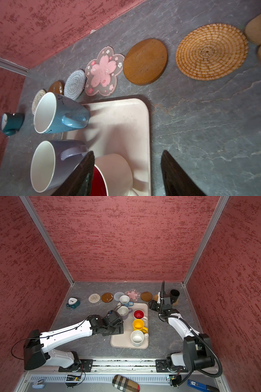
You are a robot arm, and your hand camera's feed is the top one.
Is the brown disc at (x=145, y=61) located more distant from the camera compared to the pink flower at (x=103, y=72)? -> No
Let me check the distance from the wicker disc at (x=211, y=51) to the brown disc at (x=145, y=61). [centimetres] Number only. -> 12.5
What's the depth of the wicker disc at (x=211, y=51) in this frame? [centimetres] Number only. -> 20.6
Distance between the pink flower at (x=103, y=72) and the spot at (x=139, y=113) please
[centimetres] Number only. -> 16.9
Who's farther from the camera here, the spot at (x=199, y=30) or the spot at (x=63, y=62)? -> spot at (x=63, y=62)
